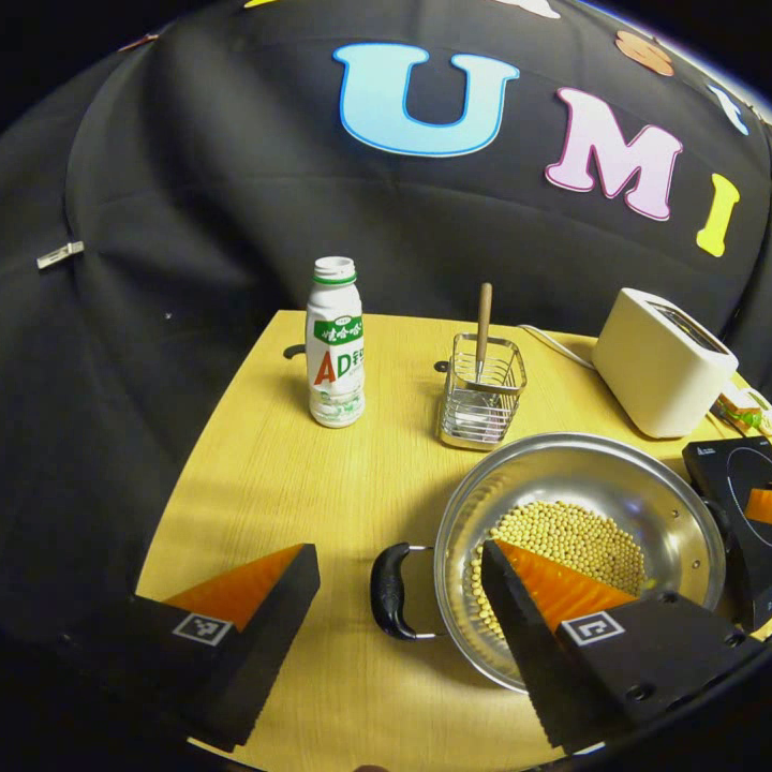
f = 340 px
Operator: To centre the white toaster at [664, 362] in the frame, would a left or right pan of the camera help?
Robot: Right
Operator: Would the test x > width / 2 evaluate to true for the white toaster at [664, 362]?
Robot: Yes
